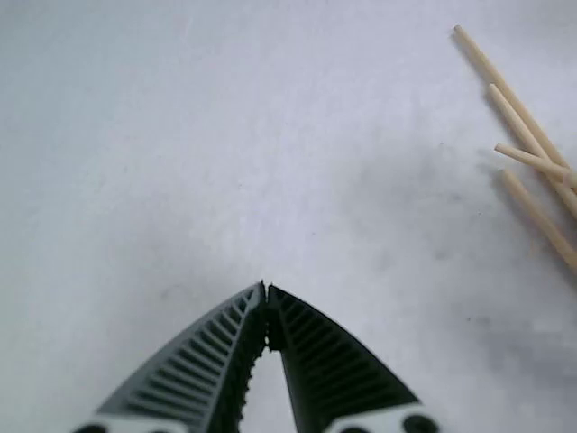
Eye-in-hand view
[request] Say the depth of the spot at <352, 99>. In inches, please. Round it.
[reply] 9 inches
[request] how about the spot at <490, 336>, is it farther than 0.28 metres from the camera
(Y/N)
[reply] N
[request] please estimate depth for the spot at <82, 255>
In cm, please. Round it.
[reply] 24 centimetres
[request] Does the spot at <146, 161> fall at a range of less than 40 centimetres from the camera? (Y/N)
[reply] Y
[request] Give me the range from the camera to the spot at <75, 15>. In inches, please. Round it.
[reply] 14 inches
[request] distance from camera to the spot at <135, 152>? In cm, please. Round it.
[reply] 26 centimetres
